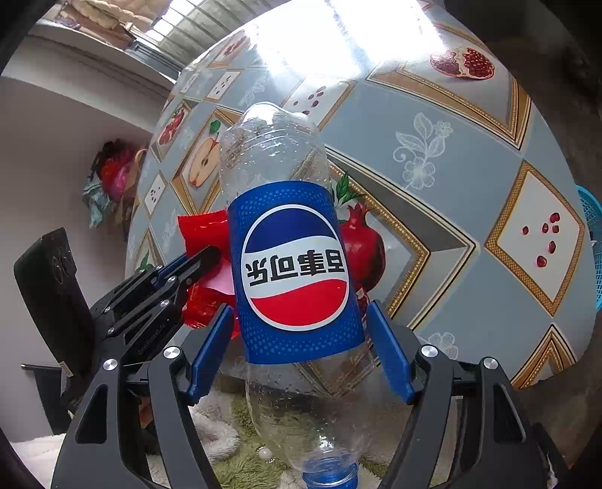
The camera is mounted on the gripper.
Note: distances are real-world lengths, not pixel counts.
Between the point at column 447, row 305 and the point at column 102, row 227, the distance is 171.3 cm.
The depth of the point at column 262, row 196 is 10.9 cm.
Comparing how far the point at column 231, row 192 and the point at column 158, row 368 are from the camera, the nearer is the point at column 158, row 368.
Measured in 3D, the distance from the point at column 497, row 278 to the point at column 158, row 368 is 14.9 cm.
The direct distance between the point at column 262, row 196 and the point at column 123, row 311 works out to 14.8 cm.
